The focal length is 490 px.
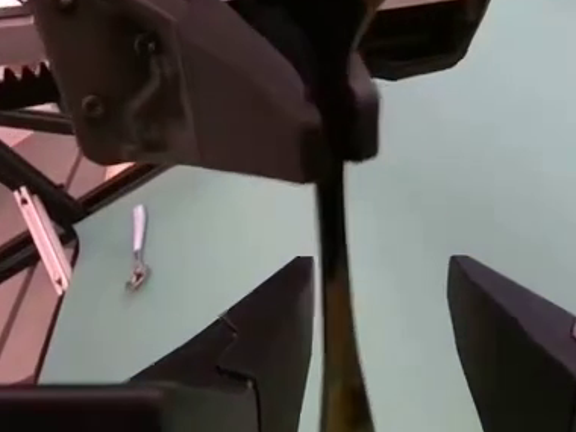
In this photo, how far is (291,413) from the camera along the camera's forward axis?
0.083m

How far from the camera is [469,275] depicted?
9.2 cm

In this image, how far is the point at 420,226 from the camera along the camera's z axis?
40.6 centimetres

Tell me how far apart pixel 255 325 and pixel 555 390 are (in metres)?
0.043

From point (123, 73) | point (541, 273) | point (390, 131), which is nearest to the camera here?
point (123, 73)

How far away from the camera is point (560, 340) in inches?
2.58

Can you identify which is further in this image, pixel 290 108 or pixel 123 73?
pixel 123 73

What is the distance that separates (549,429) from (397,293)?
317mm

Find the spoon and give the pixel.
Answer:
(337,309)

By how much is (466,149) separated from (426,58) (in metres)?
0.287

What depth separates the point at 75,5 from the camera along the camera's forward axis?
0.345 ft

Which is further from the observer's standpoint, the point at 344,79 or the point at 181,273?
the point at 181,273

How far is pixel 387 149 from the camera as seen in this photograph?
1.631 feet

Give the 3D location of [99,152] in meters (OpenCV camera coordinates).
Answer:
(-0.044, -0.015, 0.123)

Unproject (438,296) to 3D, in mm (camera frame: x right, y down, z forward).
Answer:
(111, 59, 353)

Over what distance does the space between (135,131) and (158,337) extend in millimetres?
424

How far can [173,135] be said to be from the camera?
0.348ft

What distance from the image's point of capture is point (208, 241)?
0.573m
